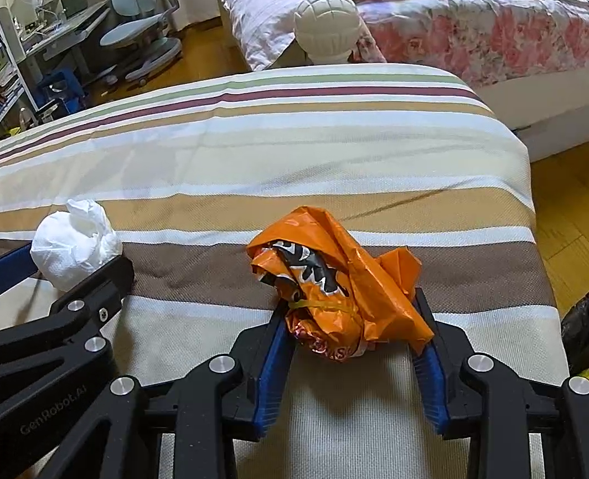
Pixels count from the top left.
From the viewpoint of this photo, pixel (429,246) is 14 centimeters away.
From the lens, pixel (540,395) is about 6 centimeters away.
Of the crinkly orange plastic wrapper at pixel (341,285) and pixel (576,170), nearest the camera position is the crinkly orange plastic wrapper at pixel (341,285).
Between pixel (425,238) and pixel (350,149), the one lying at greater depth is pixel (350,149).
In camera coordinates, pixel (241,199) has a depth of 17 centimeters.
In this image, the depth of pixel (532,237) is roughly 13 centimeters.
